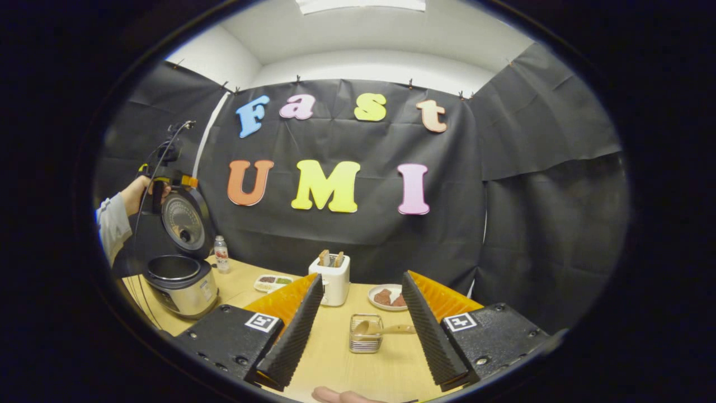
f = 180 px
Depth comparison of the spot at pixel 430,274 and the white toaster at 333,280: the farther is the spot at pixel 430,274.
Between the chopstick holder at 365,335 and the small divided tray at 272,282, the object deeper in the scene is the small divided tray.
From the lens, the bottle at 221,253 is about 59.5 cm away.
From where the picture was taken, the spot at pixel 320,123 is about 96.6 cm away.
